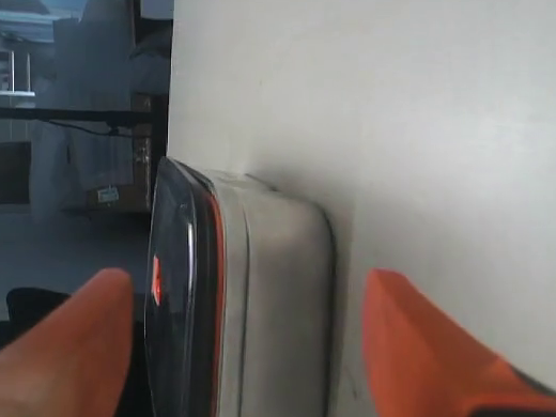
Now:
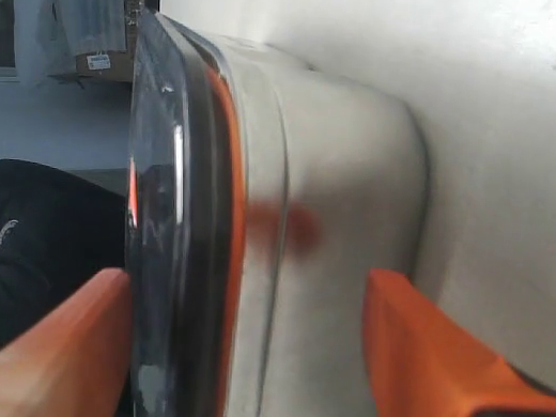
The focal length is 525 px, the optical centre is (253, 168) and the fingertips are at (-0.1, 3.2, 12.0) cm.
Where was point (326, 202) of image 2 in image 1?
[272, 264]
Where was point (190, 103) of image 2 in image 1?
[197, 214]
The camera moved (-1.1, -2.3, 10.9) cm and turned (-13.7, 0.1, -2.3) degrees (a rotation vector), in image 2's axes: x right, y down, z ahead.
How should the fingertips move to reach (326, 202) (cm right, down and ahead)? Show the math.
Match in image 1: (272, 264)
Lens distortion: small
With the camera's turn undone = (272, 264) rotated by (13.7, -0.1, 2.3) degrees = (269, 138)
Disparity in y = 138 - 202 = -64 px
Pixels from centre = 138 - 168 = -30 px
Depth = (focal length * move down - pixels from centre * move ahead) / disparity = (525 * (-2.3) - (-30) * 10.9) / (-64) = (-1207.5 - (-327)) / (-64) = -880.5 / (-64) = 13.8 cm
Right of the camera = (x - centre x) * depth / focal length = (326 - 253) * 13.8 / 525 = 1.9 cm
Down from the camera = (y - centre y) * depth / focal length = (202 - 168) * 13.8 / 525 = 0.9 cm
From the fingertips = (right, down, depth) - fingertips = (1.9, 0.9, 13.8) - (-0.1, 3.2, 12.0) = (2.0, -2.3, 1.8) cm
Would closing now pinch that exact spot? no
